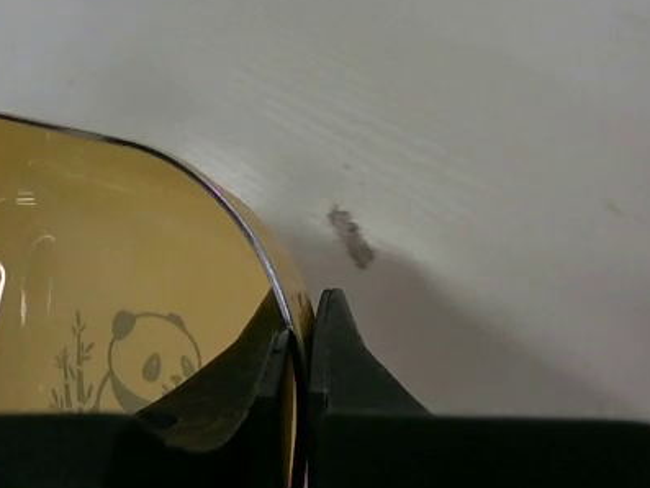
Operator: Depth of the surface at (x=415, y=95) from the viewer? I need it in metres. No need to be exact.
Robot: 0.30
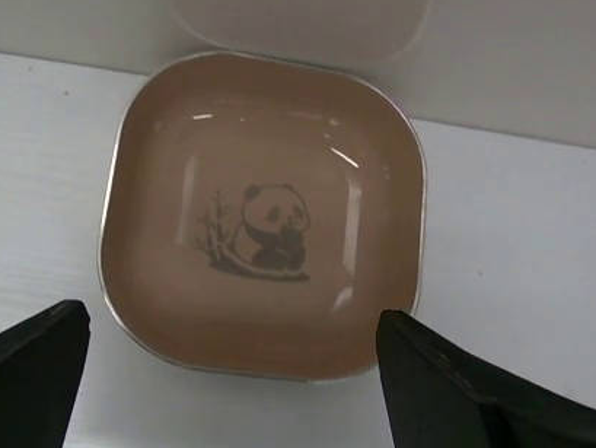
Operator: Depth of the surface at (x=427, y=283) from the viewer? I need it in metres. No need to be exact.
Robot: 0.30
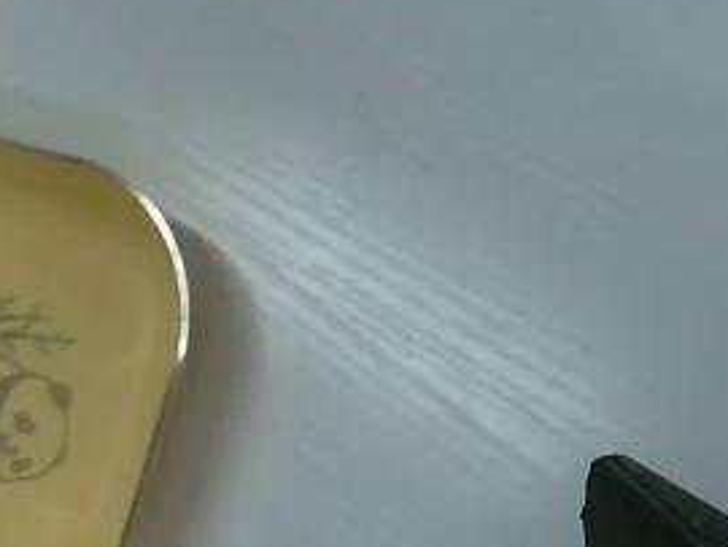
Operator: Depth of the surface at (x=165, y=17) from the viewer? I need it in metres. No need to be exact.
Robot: 0.34
